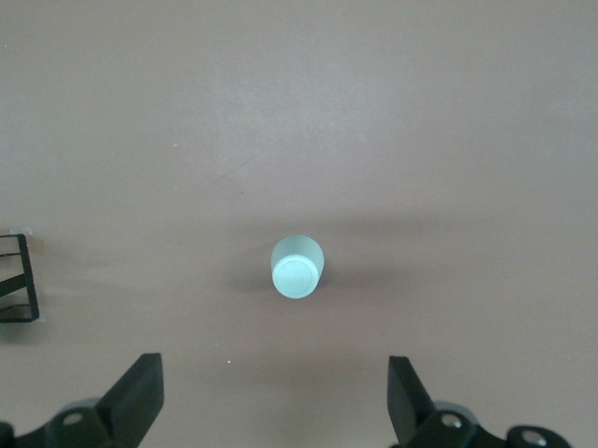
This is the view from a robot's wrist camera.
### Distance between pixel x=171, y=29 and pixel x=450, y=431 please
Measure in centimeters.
54.8 cm.

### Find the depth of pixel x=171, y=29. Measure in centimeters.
50.2 cm.

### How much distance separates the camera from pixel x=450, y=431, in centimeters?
9.9 cm.

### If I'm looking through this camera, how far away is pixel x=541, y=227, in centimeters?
53.2 cm.

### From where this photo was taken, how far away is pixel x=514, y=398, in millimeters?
577 mm.

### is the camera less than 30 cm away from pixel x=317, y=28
No.

